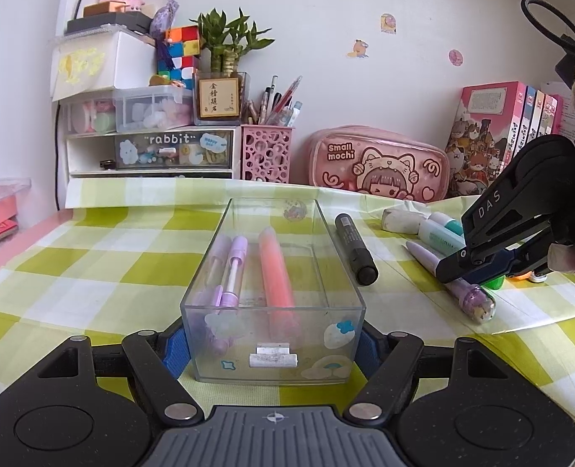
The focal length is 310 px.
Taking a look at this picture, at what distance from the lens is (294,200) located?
36.5cm

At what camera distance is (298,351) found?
0.392 ft

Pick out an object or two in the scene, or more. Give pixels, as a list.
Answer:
- clear box (273, 291)

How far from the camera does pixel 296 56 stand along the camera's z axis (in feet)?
1.46

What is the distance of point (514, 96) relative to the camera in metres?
0.32

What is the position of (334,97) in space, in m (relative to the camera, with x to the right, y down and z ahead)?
(0.079, -0.223, 0.474)

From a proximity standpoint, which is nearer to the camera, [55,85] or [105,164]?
[55,85]

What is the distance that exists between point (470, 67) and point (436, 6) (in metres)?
0.13

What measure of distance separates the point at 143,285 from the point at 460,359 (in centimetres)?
19.7

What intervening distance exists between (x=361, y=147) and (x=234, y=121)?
18.1 centimetres

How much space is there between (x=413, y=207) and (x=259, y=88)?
0.30 metres

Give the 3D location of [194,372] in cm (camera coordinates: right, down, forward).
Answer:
(-3.9, 5.9, 12.0)

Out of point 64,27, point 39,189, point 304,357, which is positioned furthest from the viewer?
point 39,189

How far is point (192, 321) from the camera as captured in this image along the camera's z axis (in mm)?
110

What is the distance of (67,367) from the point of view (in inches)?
2.82

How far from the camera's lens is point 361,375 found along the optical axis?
0.13 meters

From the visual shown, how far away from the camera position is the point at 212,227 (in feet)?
1.03

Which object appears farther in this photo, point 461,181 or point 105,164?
point 461,181
